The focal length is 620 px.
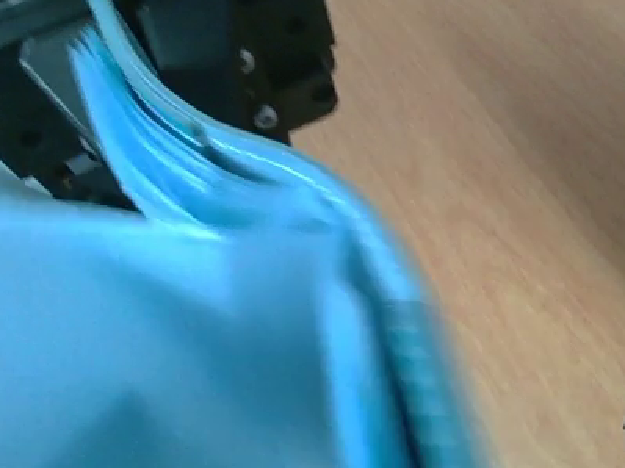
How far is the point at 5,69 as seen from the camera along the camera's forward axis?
15.1 cm

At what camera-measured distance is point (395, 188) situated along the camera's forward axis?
0.481 meters

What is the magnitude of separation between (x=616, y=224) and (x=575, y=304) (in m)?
0.061

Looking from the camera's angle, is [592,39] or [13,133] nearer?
[13,133]

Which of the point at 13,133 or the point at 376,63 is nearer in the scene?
the point at 13,133

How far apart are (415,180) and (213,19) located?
35.0cm

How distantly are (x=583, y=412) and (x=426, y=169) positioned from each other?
8.27 inches

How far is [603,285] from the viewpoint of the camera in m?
0.375

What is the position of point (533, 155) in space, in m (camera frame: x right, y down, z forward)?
(0.162, -0.057, 0.437)

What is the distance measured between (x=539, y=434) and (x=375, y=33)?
37.9cm

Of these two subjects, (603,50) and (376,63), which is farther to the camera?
(376,63)

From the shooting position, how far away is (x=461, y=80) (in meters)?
0.497

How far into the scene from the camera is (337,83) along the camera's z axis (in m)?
0.560

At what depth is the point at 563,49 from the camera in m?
0.464

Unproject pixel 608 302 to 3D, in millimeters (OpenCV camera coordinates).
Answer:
(185, 43, 370)

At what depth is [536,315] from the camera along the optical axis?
0.388 metres

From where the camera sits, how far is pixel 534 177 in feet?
1.406
